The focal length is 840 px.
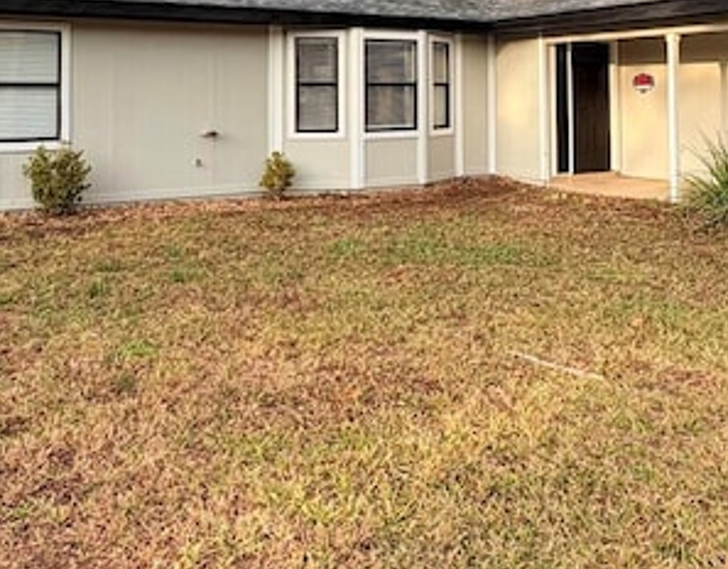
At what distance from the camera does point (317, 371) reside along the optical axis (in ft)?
15.5

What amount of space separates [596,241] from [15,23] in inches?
285

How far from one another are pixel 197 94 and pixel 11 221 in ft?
9.47

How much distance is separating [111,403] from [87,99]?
7.23 meters

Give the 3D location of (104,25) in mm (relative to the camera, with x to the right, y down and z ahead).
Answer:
(-3265, -3291, 10564)

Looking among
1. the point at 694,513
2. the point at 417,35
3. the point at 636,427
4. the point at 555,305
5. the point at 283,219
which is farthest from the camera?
the point at 417,35

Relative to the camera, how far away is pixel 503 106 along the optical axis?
13515mm

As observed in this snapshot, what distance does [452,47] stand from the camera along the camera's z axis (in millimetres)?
12882

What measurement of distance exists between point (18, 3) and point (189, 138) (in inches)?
106

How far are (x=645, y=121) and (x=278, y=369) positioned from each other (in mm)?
10577

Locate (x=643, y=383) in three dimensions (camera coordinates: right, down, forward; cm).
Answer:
(147, 51, 439)

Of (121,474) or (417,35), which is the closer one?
(121,474)

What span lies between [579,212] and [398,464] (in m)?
7.42

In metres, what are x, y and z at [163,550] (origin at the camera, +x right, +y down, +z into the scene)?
(-0.67, 0.88, 3.00)

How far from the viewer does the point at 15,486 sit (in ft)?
11.5

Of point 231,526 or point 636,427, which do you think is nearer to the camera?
point 231,526

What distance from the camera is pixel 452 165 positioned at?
43.3ft

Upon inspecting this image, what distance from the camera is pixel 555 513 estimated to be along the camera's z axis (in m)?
3.11

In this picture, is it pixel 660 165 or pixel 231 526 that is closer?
pixel 231 526

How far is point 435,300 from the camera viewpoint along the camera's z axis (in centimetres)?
623

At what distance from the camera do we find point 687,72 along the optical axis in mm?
12629

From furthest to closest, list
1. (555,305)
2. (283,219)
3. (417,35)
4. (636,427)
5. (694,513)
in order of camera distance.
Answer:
(417,35)
(283,219)
(555,305)
(636,427)
(694,513)

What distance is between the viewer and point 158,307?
6.19m
